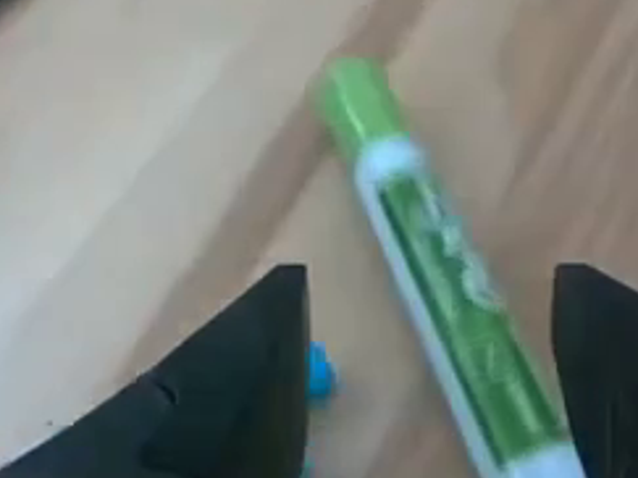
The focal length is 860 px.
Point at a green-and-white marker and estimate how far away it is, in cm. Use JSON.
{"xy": [508, 413], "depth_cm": 14.3}
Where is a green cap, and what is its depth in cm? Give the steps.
Pixel: (355, 98)
Endpoints: (327, 119), (390, 88)
Span in pixels = √((390 - 327)² + (119 - 88)²) = 70 px
Actual span ≈ 1.7 cm
Distance from the camera = focal length × actual span / span in pixels = 860 × 1.7 / 70 = 20.9 cm
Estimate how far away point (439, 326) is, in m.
0.16
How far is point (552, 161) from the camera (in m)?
0.20
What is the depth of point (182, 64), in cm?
23.7
